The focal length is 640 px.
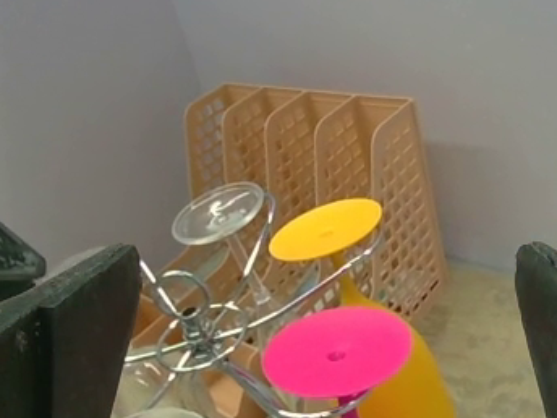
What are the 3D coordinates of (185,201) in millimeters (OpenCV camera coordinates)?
(-152, -13, 1073)

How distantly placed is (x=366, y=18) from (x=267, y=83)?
0.733ft

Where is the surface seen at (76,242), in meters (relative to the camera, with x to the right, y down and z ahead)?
(-0.289, 0.047, 0.944)

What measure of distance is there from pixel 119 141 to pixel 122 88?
3.11 inches

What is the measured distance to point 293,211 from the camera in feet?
2.775

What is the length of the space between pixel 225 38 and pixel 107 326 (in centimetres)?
87.6

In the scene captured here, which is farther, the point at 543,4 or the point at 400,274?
the point at 400,274

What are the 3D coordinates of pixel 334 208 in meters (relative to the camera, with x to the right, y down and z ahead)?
(0.038, -0.001, 0.427)

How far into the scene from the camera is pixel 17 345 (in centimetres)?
9.7

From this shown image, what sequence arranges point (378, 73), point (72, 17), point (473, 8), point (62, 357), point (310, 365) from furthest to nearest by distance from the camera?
point (72, 17), point (378, 73), point (473, 8), point (310, 365), point (62, 357)

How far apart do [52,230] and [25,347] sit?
862 mm

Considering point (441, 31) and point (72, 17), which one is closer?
point (441, 31)

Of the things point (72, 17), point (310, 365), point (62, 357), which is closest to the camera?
point (62, 357)

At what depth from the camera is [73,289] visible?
0.387 feet

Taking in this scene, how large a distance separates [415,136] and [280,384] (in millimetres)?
469

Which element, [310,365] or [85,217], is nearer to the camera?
[310,365]

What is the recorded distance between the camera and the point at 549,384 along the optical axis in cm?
12.6

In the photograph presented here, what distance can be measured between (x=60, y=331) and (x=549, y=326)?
93mm

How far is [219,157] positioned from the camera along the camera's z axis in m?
0.934

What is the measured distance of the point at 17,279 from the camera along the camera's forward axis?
16.20 inches

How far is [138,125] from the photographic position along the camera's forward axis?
38.80 inches

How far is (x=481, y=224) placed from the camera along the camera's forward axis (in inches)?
32.92

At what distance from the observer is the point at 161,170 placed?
102.9 centimetres
